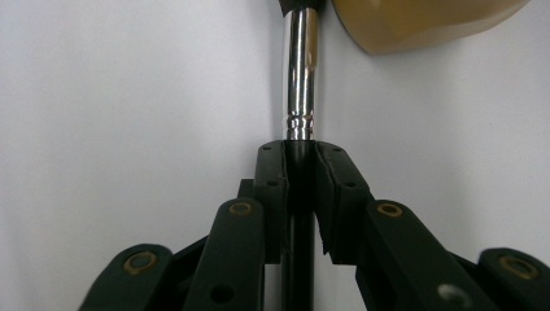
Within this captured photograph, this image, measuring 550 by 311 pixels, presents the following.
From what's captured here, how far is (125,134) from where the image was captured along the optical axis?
0.351ft

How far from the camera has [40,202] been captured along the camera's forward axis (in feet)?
0.347

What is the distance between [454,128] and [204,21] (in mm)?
108

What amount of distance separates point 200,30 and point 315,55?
0.157 feet

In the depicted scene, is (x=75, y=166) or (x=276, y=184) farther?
(x=75, y=166)

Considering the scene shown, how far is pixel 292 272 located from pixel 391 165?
0.188ft

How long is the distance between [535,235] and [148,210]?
0.155m

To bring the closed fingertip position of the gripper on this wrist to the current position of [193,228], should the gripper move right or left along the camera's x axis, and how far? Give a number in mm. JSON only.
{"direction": "left", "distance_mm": 40}

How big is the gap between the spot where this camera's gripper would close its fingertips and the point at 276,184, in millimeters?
46

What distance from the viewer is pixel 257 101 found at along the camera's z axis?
0.110 meters

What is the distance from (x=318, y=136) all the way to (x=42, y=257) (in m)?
0.114

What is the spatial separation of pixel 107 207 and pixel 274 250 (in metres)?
0.074

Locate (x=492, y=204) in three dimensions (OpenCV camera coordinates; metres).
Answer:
(0.089, 0.020, 0.114)

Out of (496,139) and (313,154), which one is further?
(496,139)

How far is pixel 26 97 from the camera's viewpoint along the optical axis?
0.106 metres

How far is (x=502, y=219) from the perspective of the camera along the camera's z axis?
0.114m

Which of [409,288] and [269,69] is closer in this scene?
[409,288]

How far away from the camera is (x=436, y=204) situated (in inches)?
4.44

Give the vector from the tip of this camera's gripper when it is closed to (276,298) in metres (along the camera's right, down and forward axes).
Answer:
(-0.008, 0.054, 0.007)

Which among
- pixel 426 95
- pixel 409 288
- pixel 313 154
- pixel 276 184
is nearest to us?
pixel 409 288

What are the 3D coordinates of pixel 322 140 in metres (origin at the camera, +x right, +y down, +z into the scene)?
(0.019, -0.006, 0.111)

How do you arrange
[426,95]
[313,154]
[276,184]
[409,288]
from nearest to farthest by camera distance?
[409,288] → [276,184] → [313,154] → [426,95]

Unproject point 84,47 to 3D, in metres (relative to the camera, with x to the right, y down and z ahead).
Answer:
(-0.072, -0.041, 0.107)

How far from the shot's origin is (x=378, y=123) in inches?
4.41

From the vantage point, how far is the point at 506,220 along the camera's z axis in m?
0.114

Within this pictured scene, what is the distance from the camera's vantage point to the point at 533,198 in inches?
4.51

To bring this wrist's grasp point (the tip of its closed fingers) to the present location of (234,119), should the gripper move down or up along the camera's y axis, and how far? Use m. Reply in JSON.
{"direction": "up", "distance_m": 0.020}
